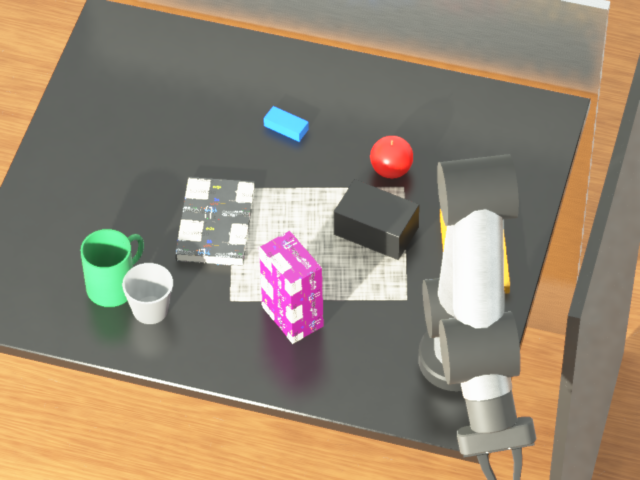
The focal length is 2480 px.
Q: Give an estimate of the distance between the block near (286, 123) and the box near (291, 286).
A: 0.5 m
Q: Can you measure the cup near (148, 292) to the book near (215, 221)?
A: 0.2 m
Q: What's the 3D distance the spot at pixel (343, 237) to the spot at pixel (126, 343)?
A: 0.4 m
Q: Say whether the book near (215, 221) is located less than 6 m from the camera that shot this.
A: yes
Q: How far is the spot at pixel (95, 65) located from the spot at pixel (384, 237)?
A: 0.7 m
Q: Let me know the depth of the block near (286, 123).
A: 4.6 m
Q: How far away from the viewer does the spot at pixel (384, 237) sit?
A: 4.4 m
